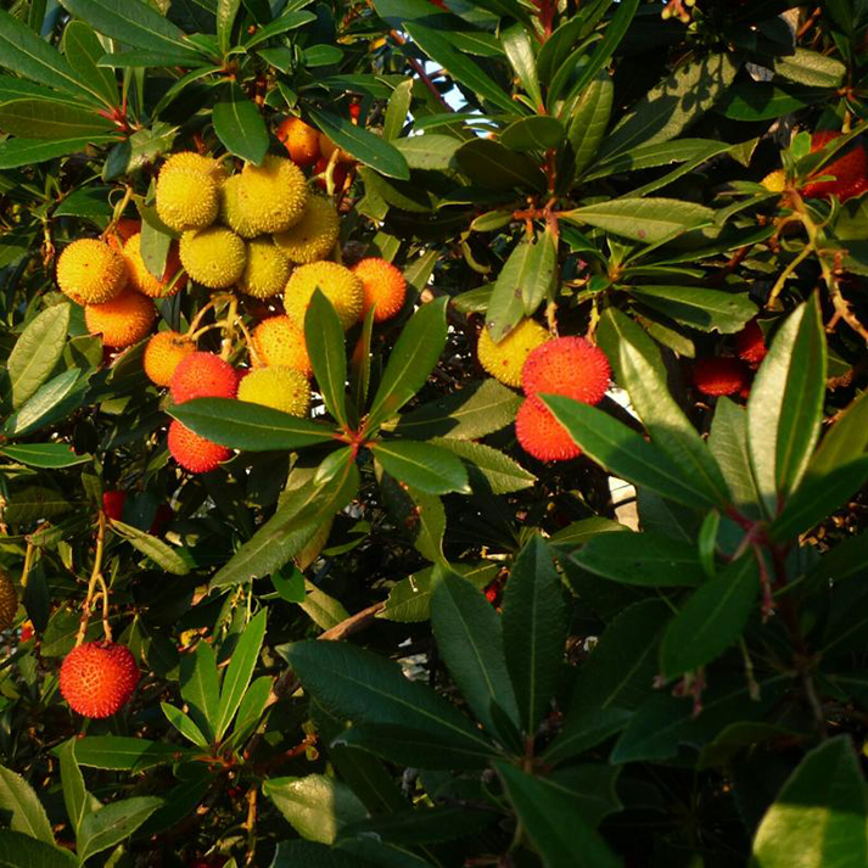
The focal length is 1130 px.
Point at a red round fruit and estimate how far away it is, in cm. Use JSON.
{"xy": [567, 370], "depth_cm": 26.9}
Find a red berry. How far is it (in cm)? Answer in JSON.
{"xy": [98, 678], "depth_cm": 31.7}
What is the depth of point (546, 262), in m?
0.282
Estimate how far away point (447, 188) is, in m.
0.310
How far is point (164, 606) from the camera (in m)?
0.393
